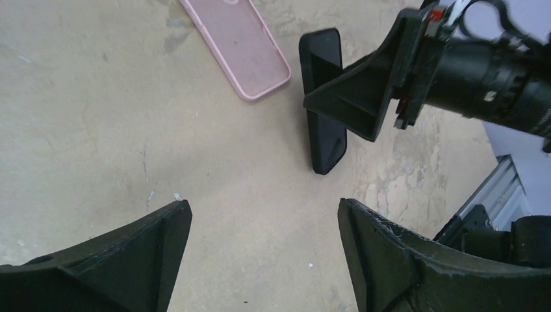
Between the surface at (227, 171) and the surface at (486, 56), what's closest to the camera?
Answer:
surface at (486, 56)
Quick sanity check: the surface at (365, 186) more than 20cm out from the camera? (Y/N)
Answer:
Y.
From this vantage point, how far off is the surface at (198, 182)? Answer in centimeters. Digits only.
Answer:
26.4
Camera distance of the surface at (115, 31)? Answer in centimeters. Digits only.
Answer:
24.9
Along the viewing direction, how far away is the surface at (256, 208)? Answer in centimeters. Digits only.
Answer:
29.0
